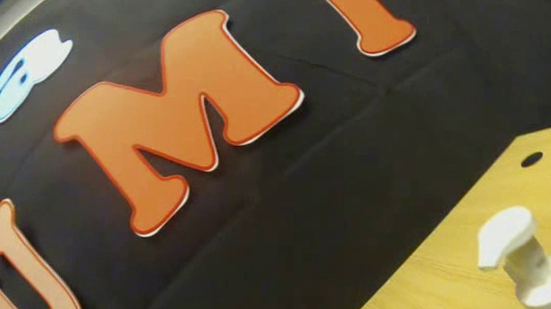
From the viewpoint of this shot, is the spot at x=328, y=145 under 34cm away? no
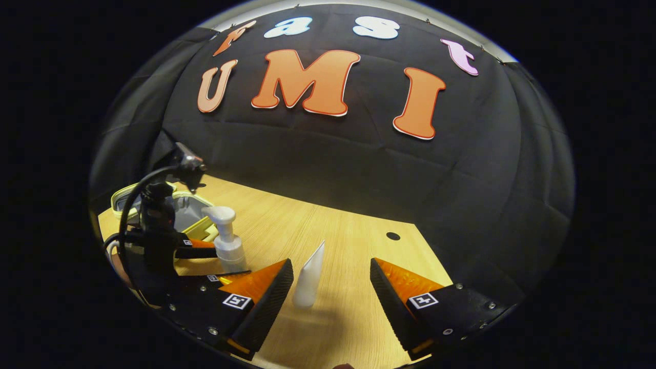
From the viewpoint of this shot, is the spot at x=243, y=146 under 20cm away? no
